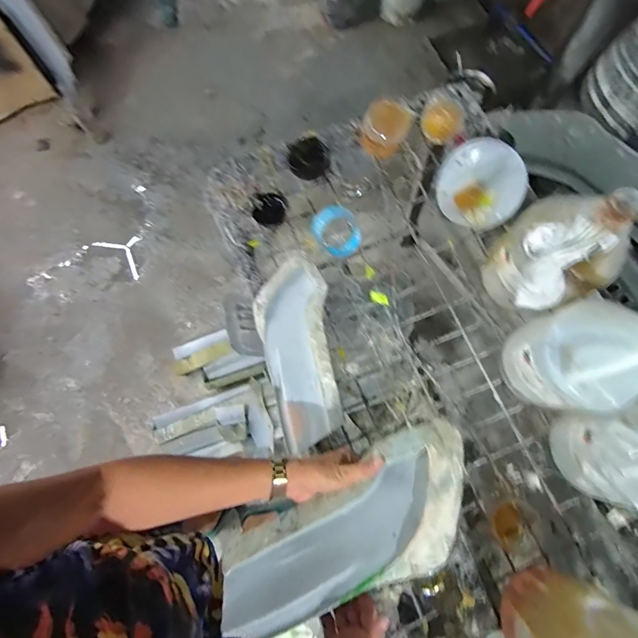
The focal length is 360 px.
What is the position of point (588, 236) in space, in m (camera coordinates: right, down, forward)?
(0.340, -0.104, 0.460)

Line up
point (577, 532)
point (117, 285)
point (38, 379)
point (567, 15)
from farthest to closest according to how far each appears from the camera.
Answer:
point (567, 15), point (117, 285), point (38, 379), point (577, 532)

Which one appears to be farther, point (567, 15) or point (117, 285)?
point (567, 15)

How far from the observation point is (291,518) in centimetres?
49.0

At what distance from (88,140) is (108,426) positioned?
1.538 meters

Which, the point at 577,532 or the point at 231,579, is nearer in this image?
the point at 231,579

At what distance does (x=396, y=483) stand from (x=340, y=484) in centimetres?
7.5

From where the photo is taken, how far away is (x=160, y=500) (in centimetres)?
39.8

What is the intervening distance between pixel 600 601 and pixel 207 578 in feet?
1.880

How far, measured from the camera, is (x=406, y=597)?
58.6 cm

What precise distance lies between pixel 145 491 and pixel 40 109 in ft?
8.196

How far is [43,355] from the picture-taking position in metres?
1.580

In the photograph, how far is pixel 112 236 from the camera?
5.858 feet

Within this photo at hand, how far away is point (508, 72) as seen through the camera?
201.1 centimetres

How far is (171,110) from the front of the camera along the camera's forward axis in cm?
204.2

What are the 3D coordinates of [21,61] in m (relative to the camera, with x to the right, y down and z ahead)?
(-1.503, -1.302, 1.837)

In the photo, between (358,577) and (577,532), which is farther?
(577,532)

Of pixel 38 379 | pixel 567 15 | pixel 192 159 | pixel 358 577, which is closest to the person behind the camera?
pixel 358 577

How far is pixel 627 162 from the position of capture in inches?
41.32

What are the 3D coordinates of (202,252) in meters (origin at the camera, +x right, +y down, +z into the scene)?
(-0.534, -0.307, 1.673)

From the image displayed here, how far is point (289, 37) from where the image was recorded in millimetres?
2011

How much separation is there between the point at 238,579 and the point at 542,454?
54.7 centimetres

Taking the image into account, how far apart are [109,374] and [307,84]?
1.811 m
